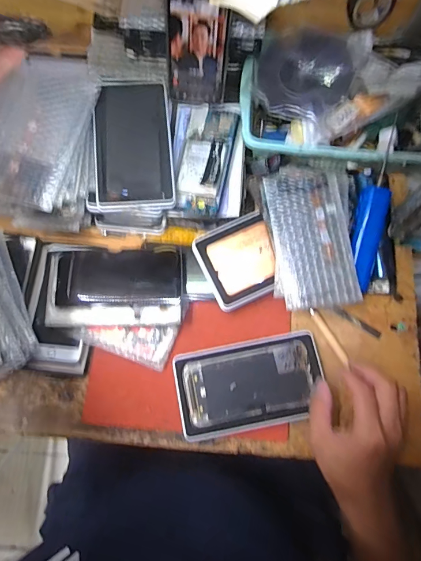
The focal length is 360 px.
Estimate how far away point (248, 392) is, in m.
0.445
